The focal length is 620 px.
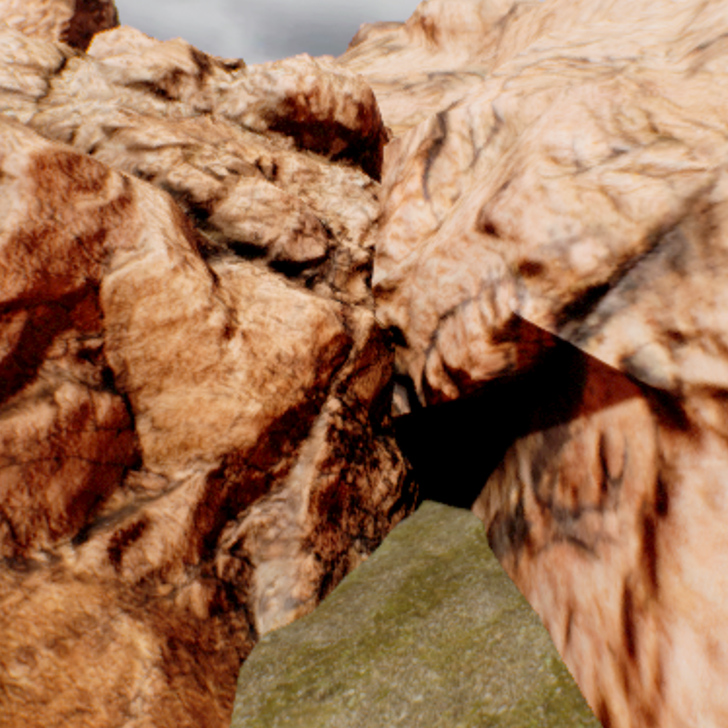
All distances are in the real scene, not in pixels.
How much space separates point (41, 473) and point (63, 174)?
3.81 m

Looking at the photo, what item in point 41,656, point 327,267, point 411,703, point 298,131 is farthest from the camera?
point 298,131

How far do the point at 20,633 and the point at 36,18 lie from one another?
85631 millimetres

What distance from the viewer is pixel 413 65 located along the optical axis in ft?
99.8

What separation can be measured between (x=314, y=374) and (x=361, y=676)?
4.58 m

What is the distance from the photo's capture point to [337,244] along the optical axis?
1239 centimetres

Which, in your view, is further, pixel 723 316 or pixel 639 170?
pixel 639 170

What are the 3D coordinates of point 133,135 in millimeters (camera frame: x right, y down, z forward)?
(-4008, -4050, 10894)

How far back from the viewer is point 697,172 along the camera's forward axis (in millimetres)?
7267

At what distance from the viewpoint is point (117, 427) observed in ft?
30.7

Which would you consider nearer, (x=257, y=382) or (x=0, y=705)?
(x=0, y=705)

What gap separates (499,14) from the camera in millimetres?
27909

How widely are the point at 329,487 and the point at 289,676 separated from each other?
302 cm

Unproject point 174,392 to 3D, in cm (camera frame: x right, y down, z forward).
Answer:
(-281, 36, 968)

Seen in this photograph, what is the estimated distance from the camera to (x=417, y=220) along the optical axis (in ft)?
38.7

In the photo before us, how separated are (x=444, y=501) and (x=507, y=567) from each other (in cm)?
392

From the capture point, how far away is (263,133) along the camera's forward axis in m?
13.1

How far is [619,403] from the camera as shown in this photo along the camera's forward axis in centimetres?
780

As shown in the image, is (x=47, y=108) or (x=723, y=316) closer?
(x=723, y=316)

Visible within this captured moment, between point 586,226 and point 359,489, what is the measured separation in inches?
274

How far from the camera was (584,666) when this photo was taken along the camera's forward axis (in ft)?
26.9

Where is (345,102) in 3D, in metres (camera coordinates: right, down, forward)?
(-0.40, -6.00, 13.72)

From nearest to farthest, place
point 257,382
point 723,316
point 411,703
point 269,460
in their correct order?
point 723,316
point 411,703
point 257,382
point 269,460
